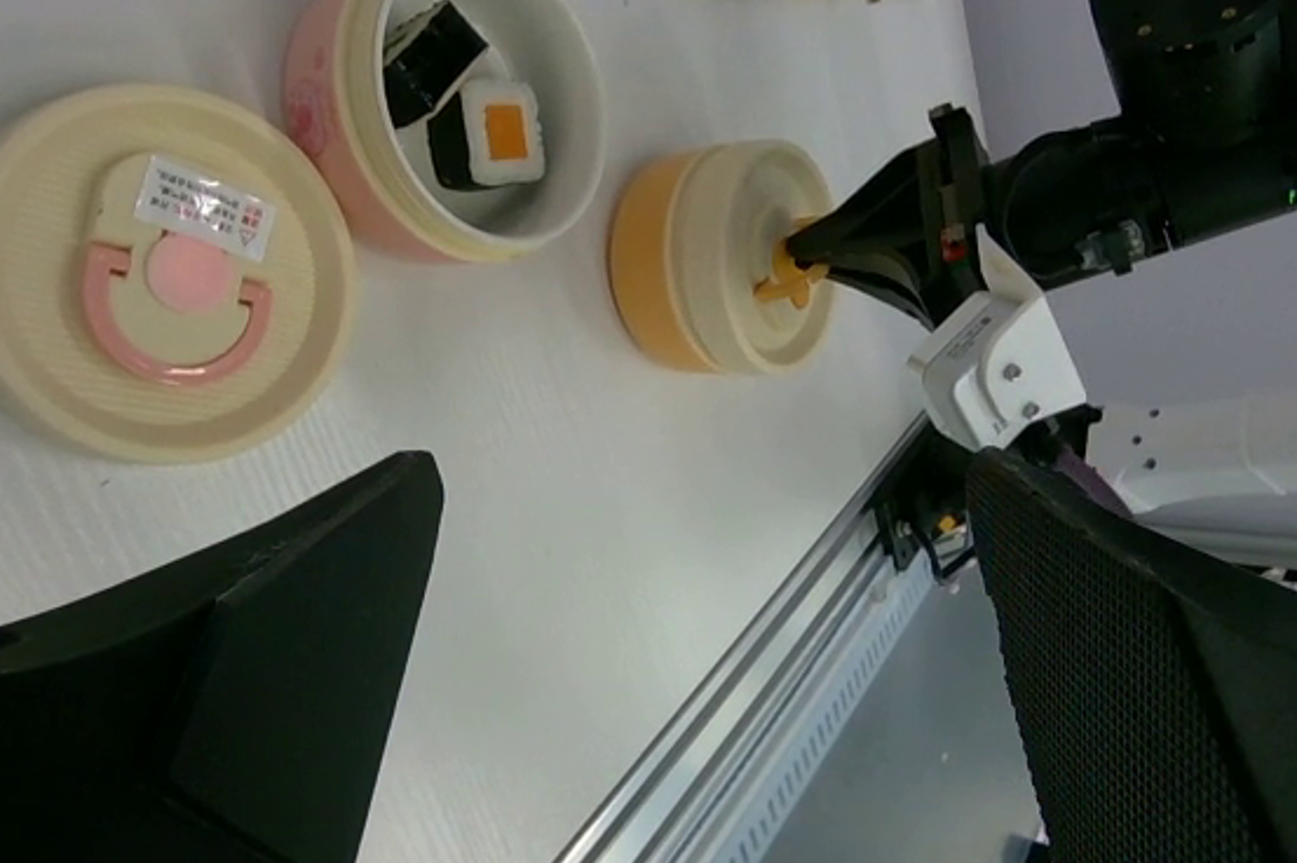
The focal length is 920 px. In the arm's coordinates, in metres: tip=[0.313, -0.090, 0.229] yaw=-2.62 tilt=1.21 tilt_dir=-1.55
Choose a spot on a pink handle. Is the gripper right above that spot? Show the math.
Pink handle: pixel (102, 308)
Spot straight below the gripper: (185, 458)
Error right in the picture ≈ -0.026 m
Error up in the picture ≈ 0.044 m
Picture right, in the arm's axes = (cos(yaw), sin(yaw)) = (cos(-2.62), sin(-2.62)) = (-0.867, -0.498)
Picture up, in the arm's axes = (-sin(yaw), cos(yaw)) = (0.498, -0.867)
Move = error right · picture right + error up · picture up = -0.026 · (-0.867, -0.498) + 0.044 · (0.498, -0.867) = (0.044, -0.025) m
New position = tip + move = (0.313, -0.090) + (0.044, -0.025) = (0.357, -0.115) m
Length of the move = √(0.044² + (-0.025)²) = 0.051 m
Lined up (within 0.02 m)? 0.051 ≥ 0.02, so no
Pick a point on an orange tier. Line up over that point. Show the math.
Orange tier: pixel (657, 275)
Spot straight below the gripper: (185, 458)
Error right in the picture ≈ 0.201 m
Error up in the picture ≈ 0.082 m
Picture right, in the arm's axes = (cos(yaw), sin(yaw)) = (cos(-2.62), sin(-2.62)) = (-0.867, -0.498)
Picture up, in the arm's axes = (-sin(yaw), cos(yaw)) = (0.498, -0.867)
Move = error right · picture right + error up · picture up = 0.201 · (-0.867, -0.498) + 0.082 · (0.498, -0.867) = (-0.133, -0.171) m
New position = tip + move = (0.313, -0.090) + (-0.133, -0.171) = (0.180, -0.261) m
Length of the move = √((-0.133)² + (-0.171)²) = 0.217 m
Lined up to begin with (within 0.02 m)? 0.217 ≥ 0.02, so no
